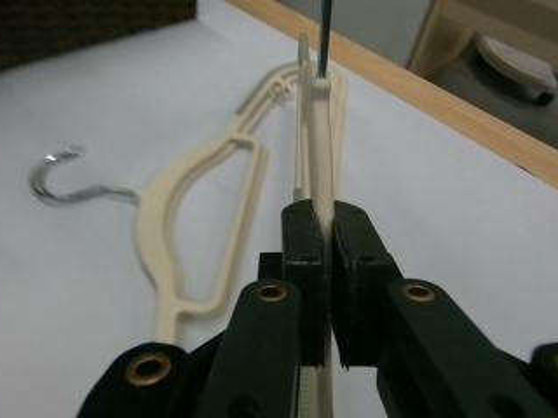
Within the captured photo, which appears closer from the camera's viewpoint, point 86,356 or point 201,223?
point 86,356

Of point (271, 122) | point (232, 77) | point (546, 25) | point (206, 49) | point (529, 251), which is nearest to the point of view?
point (529, 251)

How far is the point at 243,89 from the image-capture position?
0.361 meters

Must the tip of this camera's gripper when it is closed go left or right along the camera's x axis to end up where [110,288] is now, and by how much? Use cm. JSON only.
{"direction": "left", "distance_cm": 10.8}

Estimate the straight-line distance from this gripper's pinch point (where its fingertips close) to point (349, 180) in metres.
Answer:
0.193

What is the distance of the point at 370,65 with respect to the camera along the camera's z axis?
0.457 meters

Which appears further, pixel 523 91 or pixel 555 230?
pixel 523 91

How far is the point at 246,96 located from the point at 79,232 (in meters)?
0.191

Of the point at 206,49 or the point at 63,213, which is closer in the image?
the point at 63,213

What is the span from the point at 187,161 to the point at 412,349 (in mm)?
251

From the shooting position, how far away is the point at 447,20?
135.0 centimetres

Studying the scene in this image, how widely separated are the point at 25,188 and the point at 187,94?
0.154 meters

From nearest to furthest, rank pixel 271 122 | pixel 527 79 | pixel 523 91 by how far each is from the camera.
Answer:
pixel 271 122 → pixel 527 79 → pixel 523 91

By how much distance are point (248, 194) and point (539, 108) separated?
68.20 inches

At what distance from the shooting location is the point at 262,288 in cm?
7.3

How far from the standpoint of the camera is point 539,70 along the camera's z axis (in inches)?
60.02

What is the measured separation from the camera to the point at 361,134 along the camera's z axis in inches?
13.19

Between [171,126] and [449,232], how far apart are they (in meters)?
0.234

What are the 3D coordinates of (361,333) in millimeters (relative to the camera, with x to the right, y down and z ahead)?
(17, 26, 79)

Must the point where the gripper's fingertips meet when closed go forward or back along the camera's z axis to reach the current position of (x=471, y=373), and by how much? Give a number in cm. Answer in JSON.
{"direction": "back", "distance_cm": 6.1}

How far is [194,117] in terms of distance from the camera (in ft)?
1.071

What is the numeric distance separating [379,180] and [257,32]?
25.1 cm

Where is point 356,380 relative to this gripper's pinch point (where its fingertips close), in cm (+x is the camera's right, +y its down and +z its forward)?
(3.0, 8.5, 8.8)

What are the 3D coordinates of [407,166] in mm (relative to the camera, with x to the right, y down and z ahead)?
(107, -36, 314)

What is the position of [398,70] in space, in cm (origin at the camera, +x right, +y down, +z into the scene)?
(14.6, -16.9, 45.6)

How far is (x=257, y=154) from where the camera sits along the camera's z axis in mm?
299

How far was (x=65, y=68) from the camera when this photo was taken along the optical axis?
0.352 m
